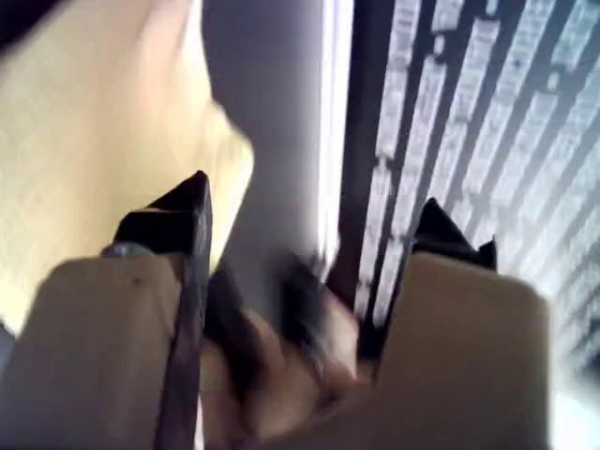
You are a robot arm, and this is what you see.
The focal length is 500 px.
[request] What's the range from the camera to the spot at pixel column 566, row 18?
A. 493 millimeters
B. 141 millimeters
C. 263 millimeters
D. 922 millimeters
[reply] A.
